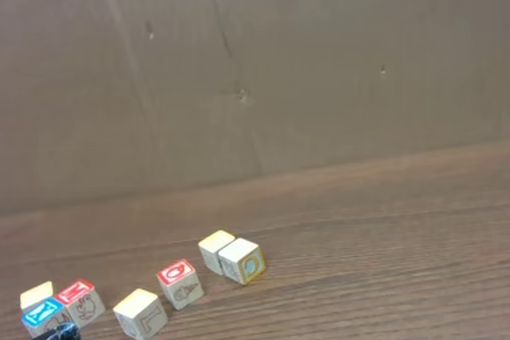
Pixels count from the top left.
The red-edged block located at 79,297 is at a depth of 0.418 m.
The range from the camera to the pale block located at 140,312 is 0.377 m.
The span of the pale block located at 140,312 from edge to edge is 0.043 m.
